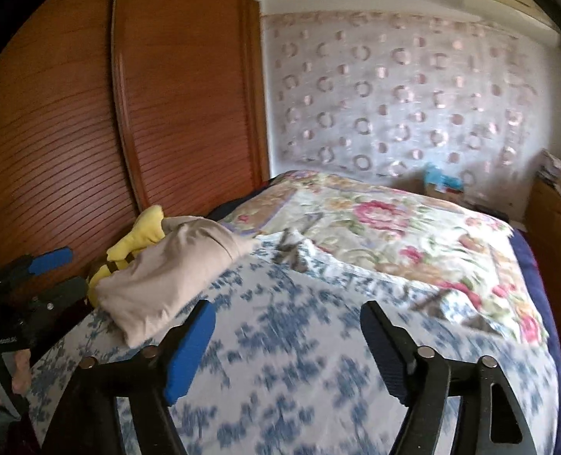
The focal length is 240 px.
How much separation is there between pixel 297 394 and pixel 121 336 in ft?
0.84

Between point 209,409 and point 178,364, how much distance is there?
0.18 metres

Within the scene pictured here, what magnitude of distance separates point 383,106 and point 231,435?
6.426ft

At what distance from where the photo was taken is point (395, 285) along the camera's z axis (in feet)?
2.00

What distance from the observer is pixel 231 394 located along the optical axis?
20.5 centimetres

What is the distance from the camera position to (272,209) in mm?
1031

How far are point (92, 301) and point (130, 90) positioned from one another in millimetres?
647

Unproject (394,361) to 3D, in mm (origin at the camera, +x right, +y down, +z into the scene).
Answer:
(42, 49, 71)

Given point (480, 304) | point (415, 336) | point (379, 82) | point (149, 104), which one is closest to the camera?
point (415, 336)

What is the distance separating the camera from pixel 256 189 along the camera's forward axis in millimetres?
1315

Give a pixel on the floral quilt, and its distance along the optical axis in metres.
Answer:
(386,230), 0.905 metres

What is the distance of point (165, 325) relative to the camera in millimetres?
275

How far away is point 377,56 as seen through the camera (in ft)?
4.43

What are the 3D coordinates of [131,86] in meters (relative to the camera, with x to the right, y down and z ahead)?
(-0.478, -0.460, 0.563)

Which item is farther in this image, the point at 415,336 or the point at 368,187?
the point at 368,187

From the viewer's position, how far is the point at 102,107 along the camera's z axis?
51.5cm

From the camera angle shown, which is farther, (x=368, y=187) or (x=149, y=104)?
(x=368, y=187)

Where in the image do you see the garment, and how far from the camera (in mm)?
(166,280), 292 mm

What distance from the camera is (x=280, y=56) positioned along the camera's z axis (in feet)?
5.56
